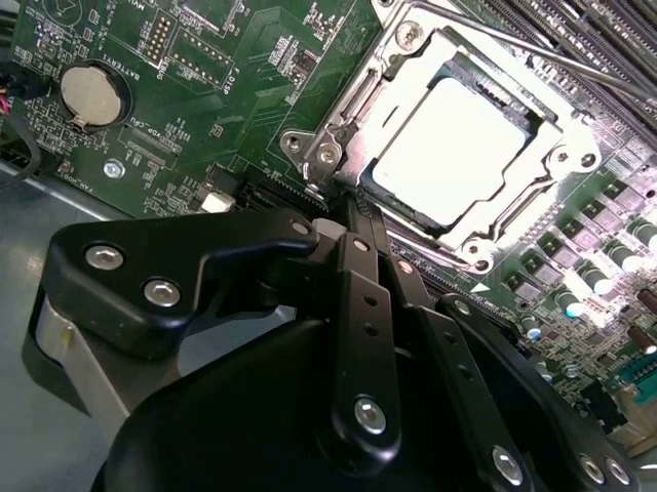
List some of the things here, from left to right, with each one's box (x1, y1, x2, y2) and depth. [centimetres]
green motherboard: [13, 0, 381, 217], 14.1 cm
silver CPU processor: [280, 0, 602, 275], 13.8 cm

